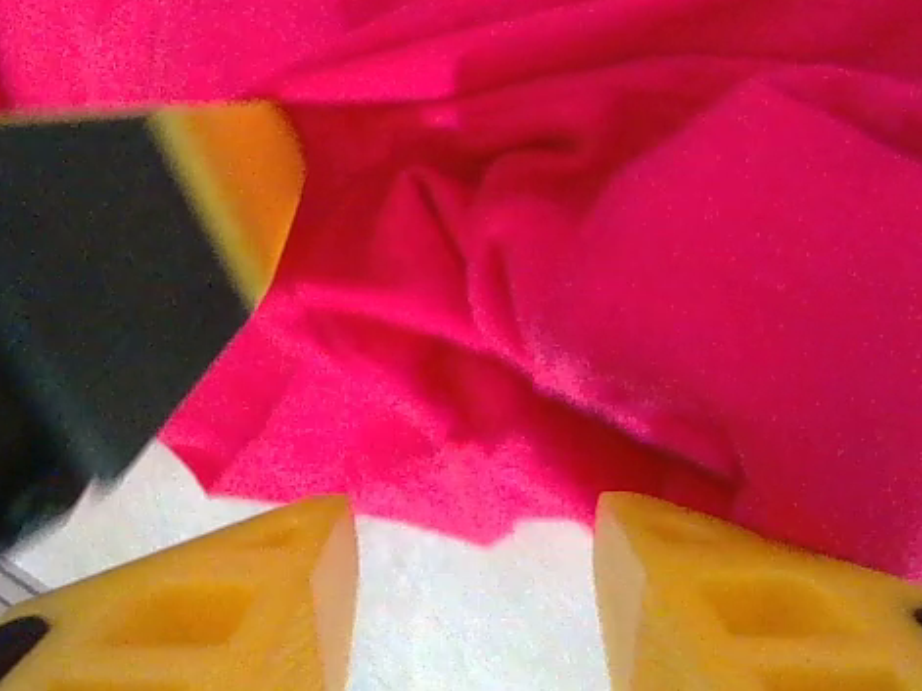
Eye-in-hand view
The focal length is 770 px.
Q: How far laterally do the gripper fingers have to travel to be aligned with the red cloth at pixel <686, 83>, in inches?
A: 1.6in right.
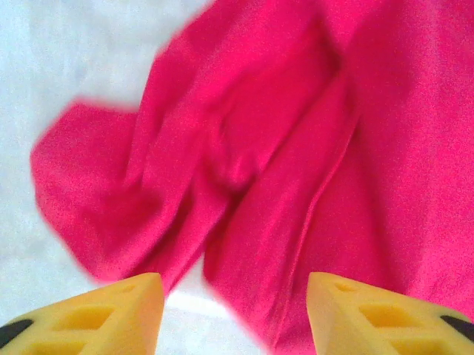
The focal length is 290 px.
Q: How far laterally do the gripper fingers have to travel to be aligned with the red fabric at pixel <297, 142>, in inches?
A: 1.4in right.
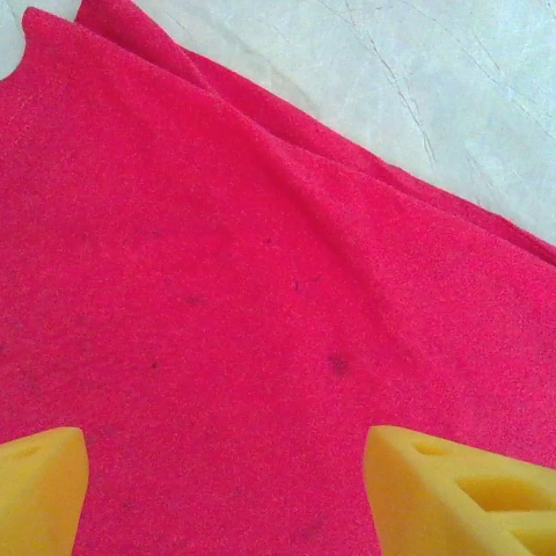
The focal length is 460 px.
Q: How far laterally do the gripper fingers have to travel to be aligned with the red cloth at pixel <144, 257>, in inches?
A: 1.4in left.
